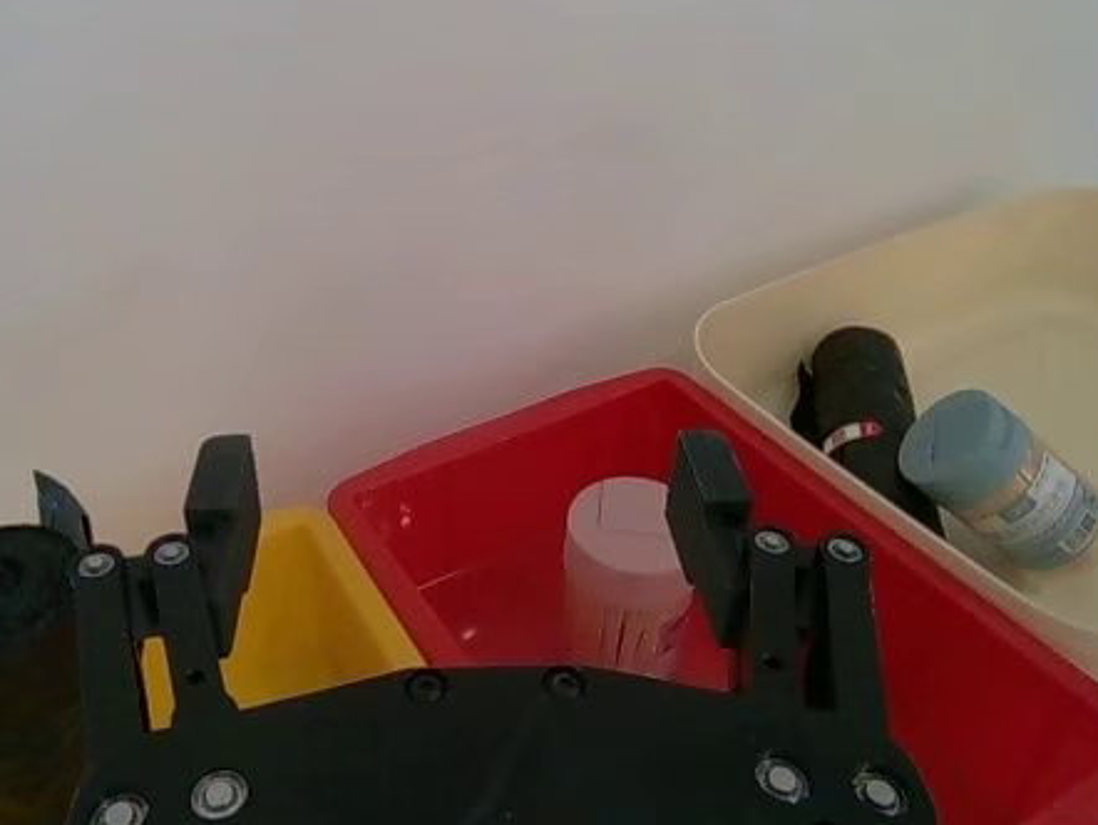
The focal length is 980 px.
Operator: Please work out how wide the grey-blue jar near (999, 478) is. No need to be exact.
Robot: Around 5 cm, I'd say.
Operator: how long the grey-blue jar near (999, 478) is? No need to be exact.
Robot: Estimated 10 cm.
